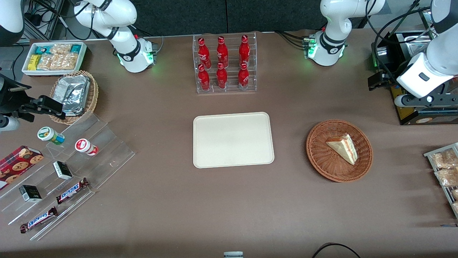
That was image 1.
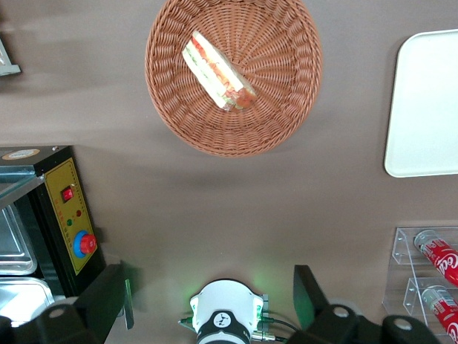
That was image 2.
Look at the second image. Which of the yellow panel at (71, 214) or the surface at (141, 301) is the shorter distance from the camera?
The yellow panel at (71, 214).
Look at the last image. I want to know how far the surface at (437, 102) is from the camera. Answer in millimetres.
525 mm.
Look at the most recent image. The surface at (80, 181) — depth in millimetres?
641 mm.
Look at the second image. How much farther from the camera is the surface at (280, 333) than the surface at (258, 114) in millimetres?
240 mm.
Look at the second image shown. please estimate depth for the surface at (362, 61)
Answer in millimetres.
509 mm.
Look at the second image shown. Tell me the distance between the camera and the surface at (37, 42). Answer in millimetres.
533 mm.
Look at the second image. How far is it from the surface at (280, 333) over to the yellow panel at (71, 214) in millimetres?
623 mm.
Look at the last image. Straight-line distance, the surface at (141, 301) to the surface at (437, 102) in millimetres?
824 mm.
